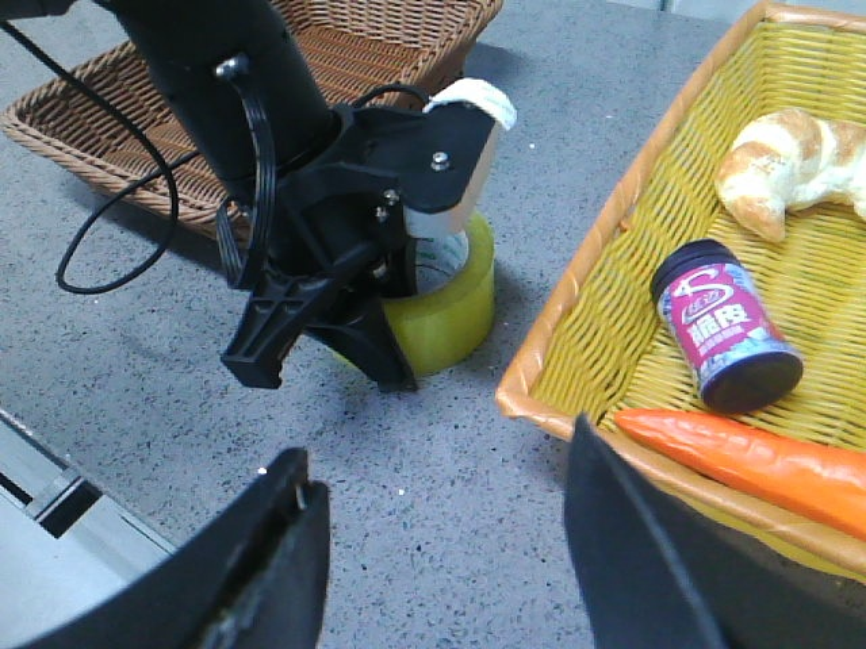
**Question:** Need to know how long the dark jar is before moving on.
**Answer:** 8.7 cm

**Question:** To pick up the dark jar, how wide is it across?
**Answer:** 4.3 cm

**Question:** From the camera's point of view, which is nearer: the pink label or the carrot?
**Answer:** the carrot

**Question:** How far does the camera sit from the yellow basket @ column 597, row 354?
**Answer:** 33.2 cm

